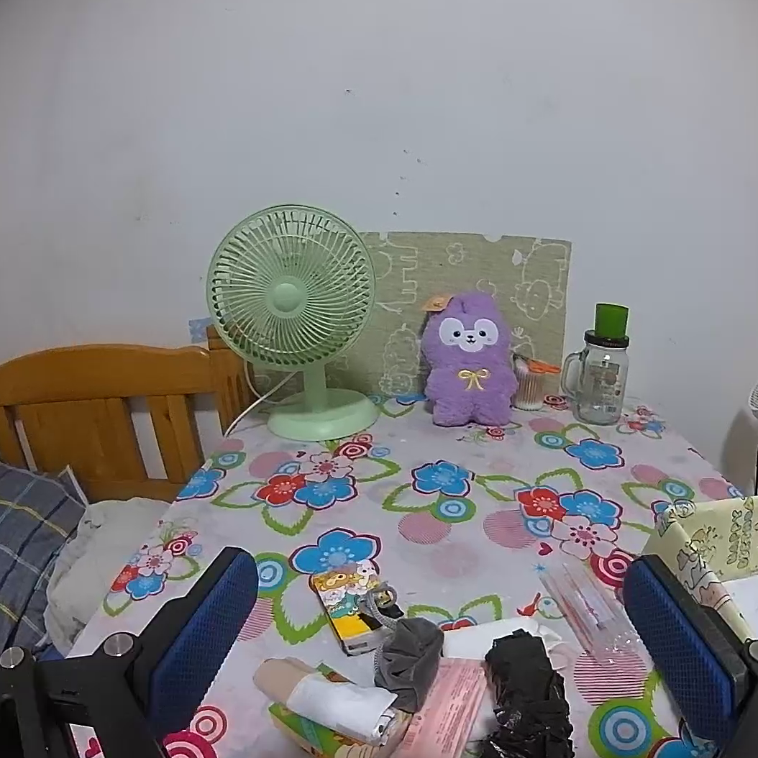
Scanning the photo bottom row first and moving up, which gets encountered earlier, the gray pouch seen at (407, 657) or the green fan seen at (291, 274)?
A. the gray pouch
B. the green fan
A.
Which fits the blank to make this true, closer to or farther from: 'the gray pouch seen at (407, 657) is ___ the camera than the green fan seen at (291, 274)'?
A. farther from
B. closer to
B.
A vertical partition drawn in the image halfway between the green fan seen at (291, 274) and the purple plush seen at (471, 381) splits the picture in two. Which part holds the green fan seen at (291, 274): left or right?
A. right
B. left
B.
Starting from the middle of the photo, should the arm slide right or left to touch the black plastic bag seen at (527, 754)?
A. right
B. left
A.
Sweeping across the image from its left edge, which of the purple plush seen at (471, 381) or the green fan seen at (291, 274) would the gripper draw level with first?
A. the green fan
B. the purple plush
A.
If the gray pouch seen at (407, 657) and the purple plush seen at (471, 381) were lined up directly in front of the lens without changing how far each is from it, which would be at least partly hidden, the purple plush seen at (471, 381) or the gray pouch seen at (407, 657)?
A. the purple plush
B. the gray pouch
A.
